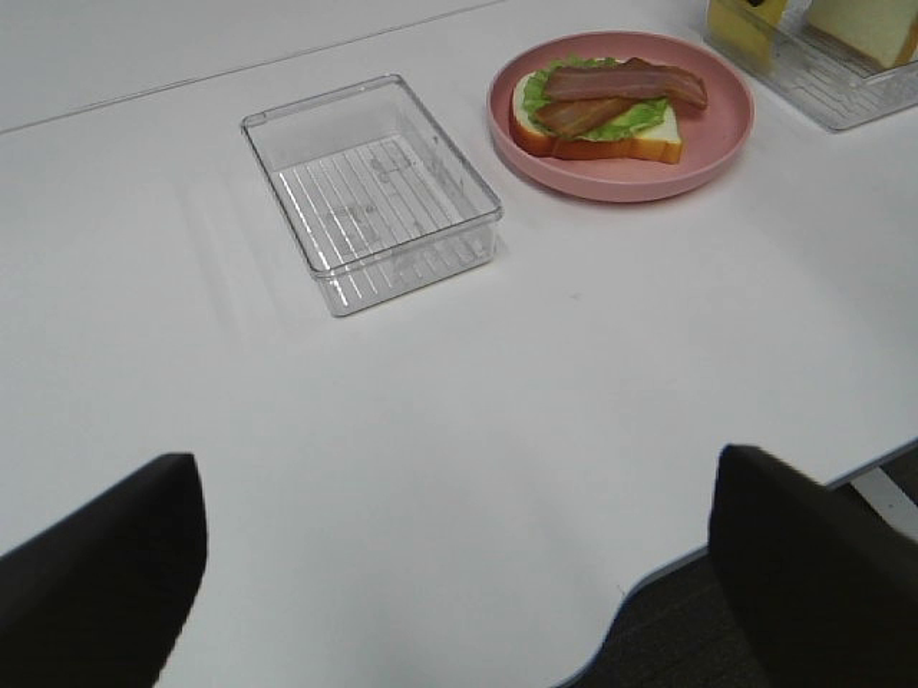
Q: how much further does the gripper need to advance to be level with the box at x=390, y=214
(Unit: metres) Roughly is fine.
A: approximately 0.43 metres
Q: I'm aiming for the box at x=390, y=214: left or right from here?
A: left
